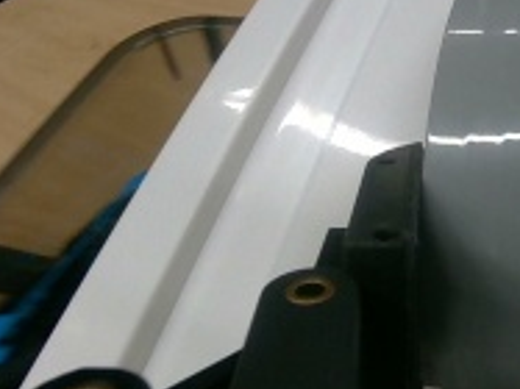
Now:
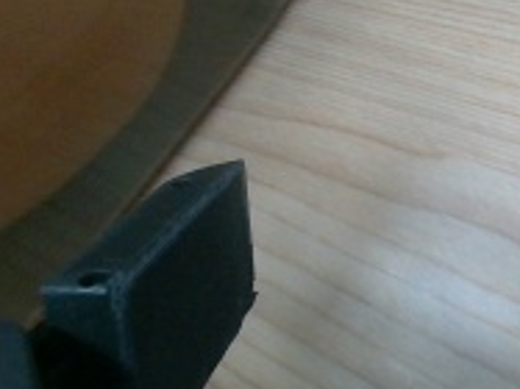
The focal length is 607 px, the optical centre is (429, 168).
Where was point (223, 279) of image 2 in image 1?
on the gripper
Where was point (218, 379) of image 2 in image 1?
out of view
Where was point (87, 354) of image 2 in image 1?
on the gripper
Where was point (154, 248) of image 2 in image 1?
on the gripper
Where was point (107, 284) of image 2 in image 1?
on the gripper
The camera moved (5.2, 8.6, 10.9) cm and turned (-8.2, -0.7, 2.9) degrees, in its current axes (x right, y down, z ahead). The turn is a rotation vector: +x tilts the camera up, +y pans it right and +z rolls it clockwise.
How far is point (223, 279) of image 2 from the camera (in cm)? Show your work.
Match in image 1: it moves with the camera, so can't triangulate
Depth ≈ 8.5 cm
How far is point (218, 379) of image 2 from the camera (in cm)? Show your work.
Match in image 1: out of view, so can't triangulate
Depth ≈ 12.7 cm
